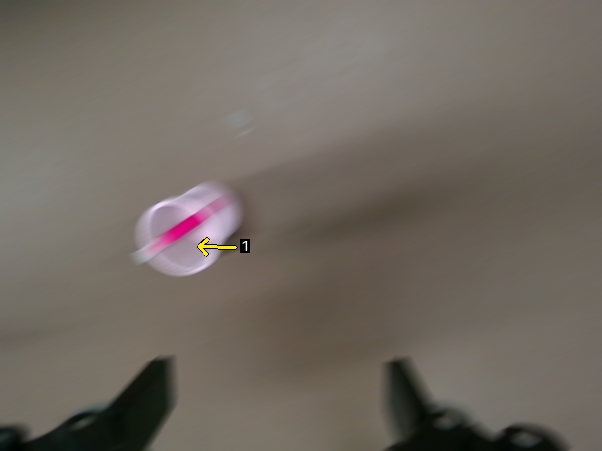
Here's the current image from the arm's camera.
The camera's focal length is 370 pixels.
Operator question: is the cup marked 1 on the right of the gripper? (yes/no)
no
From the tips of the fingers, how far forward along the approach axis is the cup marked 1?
12.9 in
